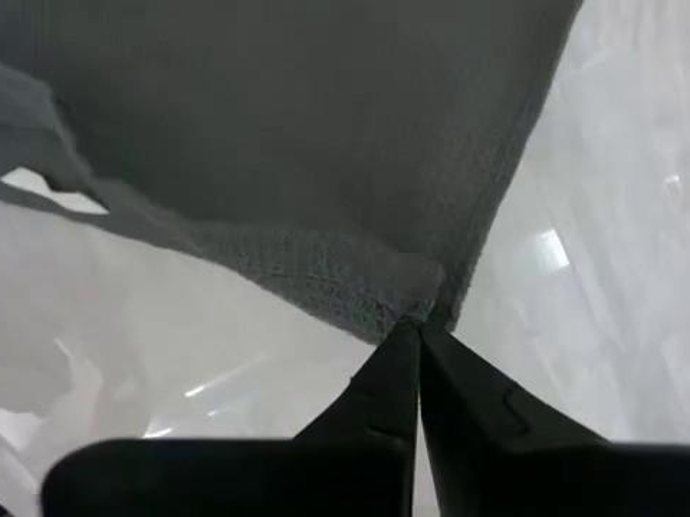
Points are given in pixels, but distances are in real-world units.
Going straight from the spot at pixel <634, 240> to the spot at pixel <207, 297> covers 25.5 cm.
When the spot at pixel <207, 297> and the spot at pixel <634, 240> are compared by camera distance, the farther is the spot at pixel <207, 297>.
Depth-wise, the spot at pixel <236, 333> exceeds the spot at pixel <371, 29> by 8.6 cm.
In the comparison between the spot at pixel <509, 30> and the spot at pixel <486, 365>, the closer to the camera is the spot at pixel <486, 365>.
Along the camera's viewing axis, the spot at pixel <391, 35> is 22.2 cm out.
The vector from the spot at pixel <391, 35> to the spot at pixel <509, 30> has a length of 5.6 cm.
A string stretched from the spot at pixel <486, 365> to the spot at pixel <236, 333> would measure 24.9 cm.
